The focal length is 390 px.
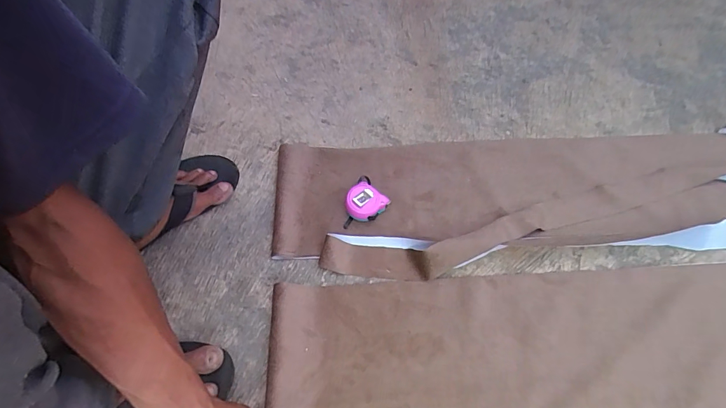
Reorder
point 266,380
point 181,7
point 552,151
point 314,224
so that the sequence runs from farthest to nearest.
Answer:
point 552,151, point 314,224, point 266,380, point 181,7

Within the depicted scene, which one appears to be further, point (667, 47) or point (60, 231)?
point (667, 47)

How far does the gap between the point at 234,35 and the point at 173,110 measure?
52.8cm

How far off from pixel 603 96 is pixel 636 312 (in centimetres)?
42.2

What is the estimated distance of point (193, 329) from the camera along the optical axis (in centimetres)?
53.1

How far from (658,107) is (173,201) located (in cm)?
87.8

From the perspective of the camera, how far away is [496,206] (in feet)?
2.084

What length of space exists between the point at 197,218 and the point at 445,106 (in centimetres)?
49.2

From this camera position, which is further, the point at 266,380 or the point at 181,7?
the point at 266,380

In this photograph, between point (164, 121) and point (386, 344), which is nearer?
point (164, 121)

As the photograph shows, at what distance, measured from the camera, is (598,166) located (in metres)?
0.663

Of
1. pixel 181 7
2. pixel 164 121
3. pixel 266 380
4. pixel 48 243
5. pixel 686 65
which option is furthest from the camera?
pixel 686 65

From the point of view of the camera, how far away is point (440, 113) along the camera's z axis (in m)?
0.740

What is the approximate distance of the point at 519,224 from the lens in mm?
594

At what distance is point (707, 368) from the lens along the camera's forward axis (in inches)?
20.00

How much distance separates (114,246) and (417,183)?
45.5 centimetres

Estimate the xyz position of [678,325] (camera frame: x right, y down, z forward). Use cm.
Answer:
(44.0, 16.9, 54.0)

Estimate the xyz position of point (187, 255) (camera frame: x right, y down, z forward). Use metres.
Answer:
(-0.268, 0.078, 0.590)

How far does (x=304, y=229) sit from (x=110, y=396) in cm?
31.6

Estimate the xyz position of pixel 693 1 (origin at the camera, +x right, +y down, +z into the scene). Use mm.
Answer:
(750, -459, 875)

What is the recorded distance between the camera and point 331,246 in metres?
0.574

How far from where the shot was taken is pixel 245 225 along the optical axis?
0.618 meters

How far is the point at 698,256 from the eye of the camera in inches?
23.26
